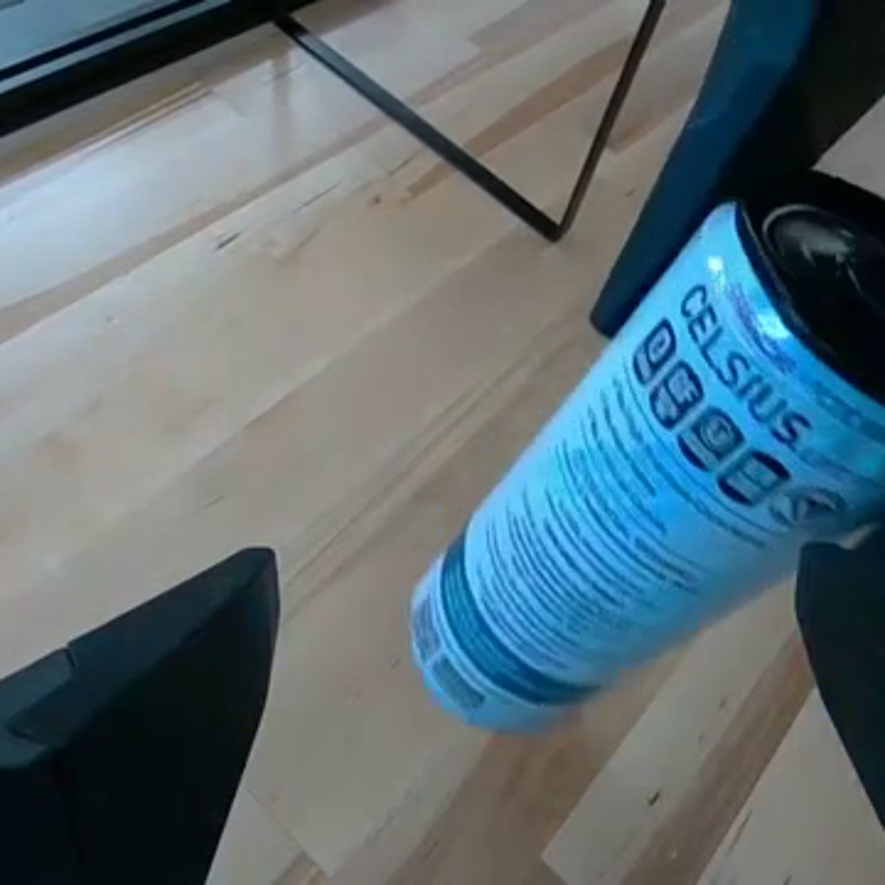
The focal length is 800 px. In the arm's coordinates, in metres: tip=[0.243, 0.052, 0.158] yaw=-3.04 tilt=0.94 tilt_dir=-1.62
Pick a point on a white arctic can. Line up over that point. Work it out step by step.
White arctic can: at (787, 389)
Spot straight below the gripper: (390, 799)
Error right in the picture ≈ 0.029 m
Error up in the picture ≈ 0.022 m
Picture right, in the arm's axes = (cos(yaw), sin(yaw)) = (cos(-3.04), sin(-3.04)) = (-0.995, -0.101)
Picture up, in the arm's axes = (-sin(yaw), cos(yaw)) = (0.101, -0.995)
Move = error right × picture right + error up × picture up = 0.029 × (-0.995, -0.101) + 0.022 × (0.101, -0.995) = (-0.027, -0.025) m
Goal = tip + move = (0.243, 0.052) + (-0.027, -0.025) = (0.216, 0.027) m
Length of the move = √((-0.027)² + (-0.025)²) = 0.037 m
Lined up before moving (within 0.02 m)? 0.037 ≥ 0.02, so no
